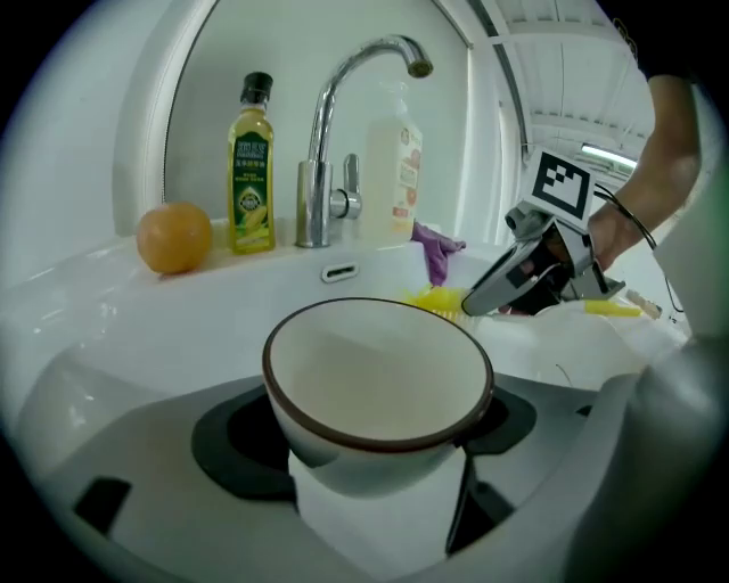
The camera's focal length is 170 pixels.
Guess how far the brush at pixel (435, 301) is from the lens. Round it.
roughly 21 centimeters
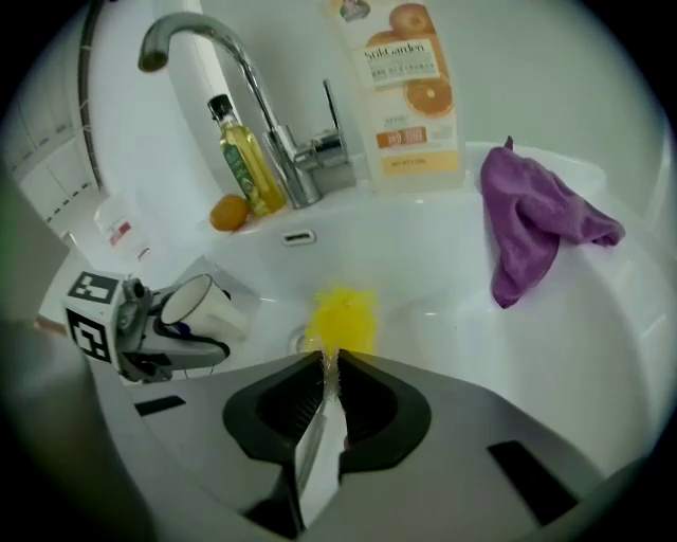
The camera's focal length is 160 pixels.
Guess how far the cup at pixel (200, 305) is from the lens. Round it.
roughly 12 centimeters
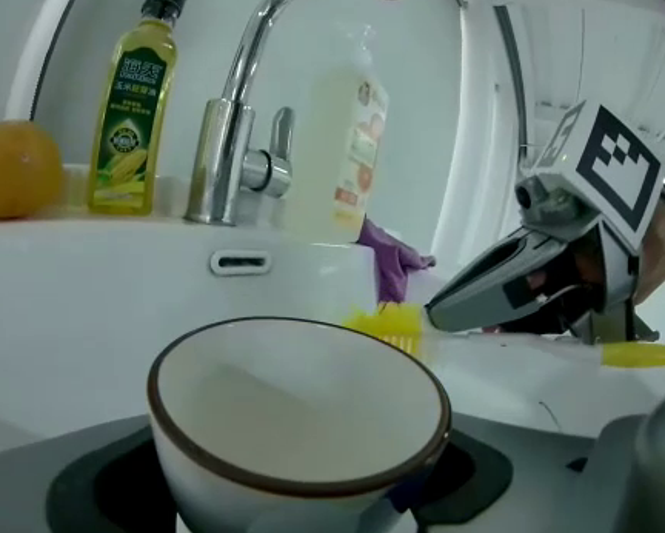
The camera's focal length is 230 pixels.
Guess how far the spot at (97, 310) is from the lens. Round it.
roughly 9 centimeters
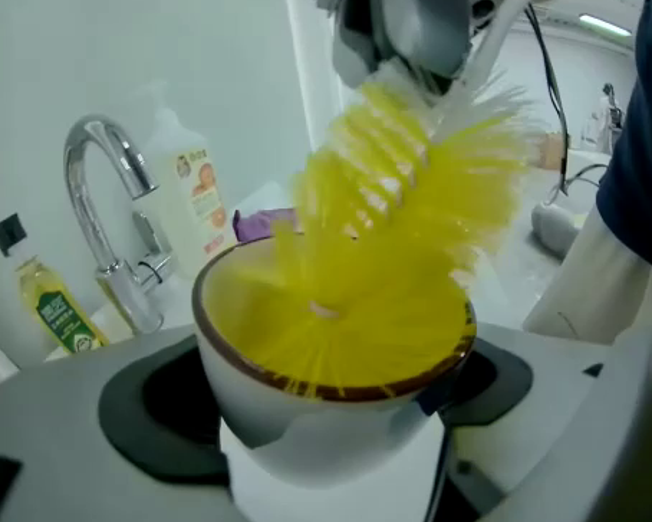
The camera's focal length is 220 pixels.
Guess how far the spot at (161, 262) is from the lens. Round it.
roughly 27 centimeters
